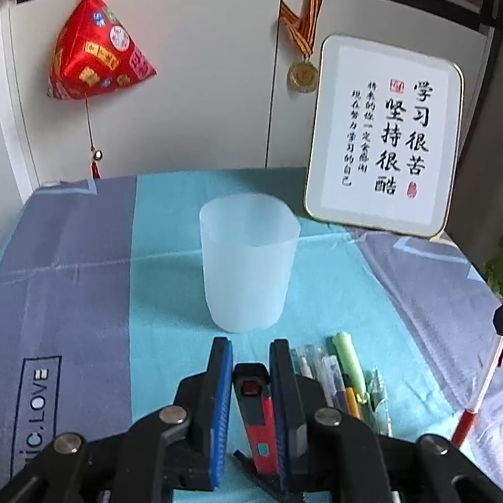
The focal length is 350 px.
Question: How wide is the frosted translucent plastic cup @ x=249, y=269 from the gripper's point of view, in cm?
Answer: Something like 6.8 cm.

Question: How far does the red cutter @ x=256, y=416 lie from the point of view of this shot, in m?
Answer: It's 0.127 m away.

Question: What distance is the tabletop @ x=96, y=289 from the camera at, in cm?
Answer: The tabletop @ x=96, y=289 sits about 31.0 cm away.

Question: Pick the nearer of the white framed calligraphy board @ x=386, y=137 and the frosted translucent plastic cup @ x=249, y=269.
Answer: The frosted translucent plastic cup.

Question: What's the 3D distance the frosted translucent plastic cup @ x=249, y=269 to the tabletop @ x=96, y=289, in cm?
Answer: I get 16.7 cm.

